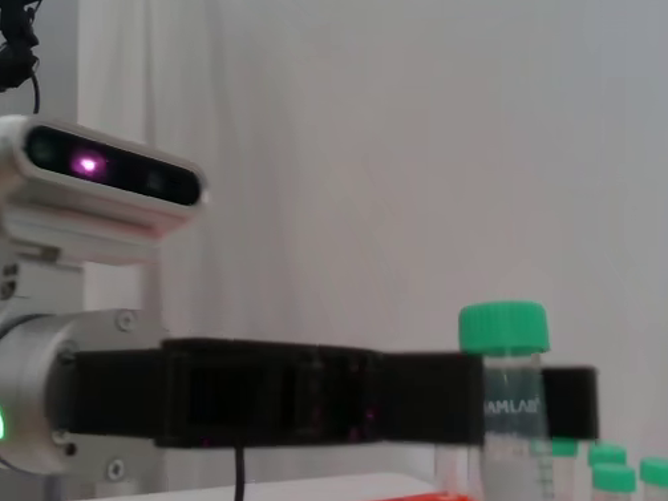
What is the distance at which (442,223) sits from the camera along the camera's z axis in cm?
80.1

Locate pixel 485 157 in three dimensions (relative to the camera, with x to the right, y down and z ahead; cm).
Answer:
(14.3, -8.8, 75.7)

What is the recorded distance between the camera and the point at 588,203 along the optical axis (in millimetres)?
659

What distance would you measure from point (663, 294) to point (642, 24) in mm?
208

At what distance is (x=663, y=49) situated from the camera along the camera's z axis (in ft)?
2.00

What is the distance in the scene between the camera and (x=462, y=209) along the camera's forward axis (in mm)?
779

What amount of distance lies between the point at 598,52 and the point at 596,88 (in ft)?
0.10

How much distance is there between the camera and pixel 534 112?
709 mm

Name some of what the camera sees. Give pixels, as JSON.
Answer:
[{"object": "test tube", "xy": [507, 427]}]

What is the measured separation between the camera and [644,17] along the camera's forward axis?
2.042 ft

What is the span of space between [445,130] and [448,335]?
204 millimetres

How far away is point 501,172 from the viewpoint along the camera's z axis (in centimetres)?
73.9

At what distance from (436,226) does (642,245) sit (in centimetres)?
23.3

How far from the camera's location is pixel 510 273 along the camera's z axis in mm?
725

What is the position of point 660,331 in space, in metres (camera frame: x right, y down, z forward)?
(0.243, 0.060, 0.606)
